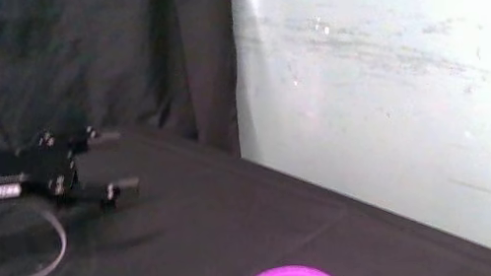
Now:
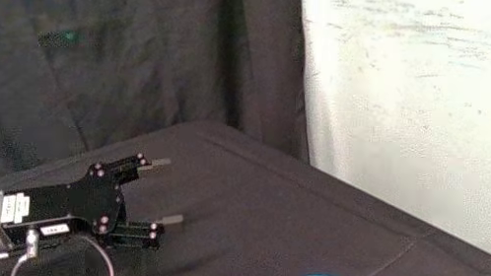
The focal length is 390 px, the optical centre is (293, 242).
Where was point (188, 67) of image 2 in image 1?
[119, 70]
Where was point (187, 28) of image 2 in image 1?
[118, 32]
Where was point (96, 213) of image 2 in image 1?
[50, 174]
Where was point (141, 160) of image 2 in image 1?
[91, 133]
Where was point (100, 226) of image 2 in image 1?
[55, 186]
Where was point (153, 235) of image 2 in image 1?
[110, 195]
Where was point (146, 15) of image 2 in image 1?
[75, 16]
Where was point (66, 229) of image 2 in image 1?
[17, 191]
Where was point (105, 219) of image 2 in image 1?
[61, 179]
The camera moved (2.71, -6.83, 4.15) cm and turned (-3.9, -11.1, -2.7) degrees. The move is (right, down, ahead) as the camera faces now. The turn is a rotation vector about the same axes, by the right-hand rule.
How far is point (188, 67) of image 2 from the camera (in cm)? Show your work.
In image 1: (119, 70)
Lens distortion: small
With the camera's turn undone = (119, 70) rotated by (3.9, 11.1, 2.7) degrees = (208, 43)
Parallax in y = 43 − 67 = -24 px
Pixels from centre = 43 − 242 = -199 px
Depth = (focal length × move down − pixels from centre × move ahead) ÷ parallax = (390 × (-6.83) − (-199) × 4.15) ÷ (-24) = (-2663.7 − (-825.85)) ÷ (-24) = -1837.85 ÷ (-24) = 76.6 cm
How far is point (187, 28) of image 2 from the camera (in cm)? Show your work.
In image 1: (118, 32)
Lens distortion: small
With the camera's turn undone = (118, 32) rotated by (3.9, 11.1, 2.7) degrees = (208, 5)
Parallax in y = 5 − 28 = -23 px
Pixels from centre = 5 − 242 = -237 px
Depth = (focal length × move down − pixels from centre × move ahead) ÷ parallax = (390 × (-6.83) − (-237) × 4.15) ÷ (-23) = (-2663.7 − (-983.55)) ÷ (-23) = -1680.15 ÷ (-23) = 73.0 cm
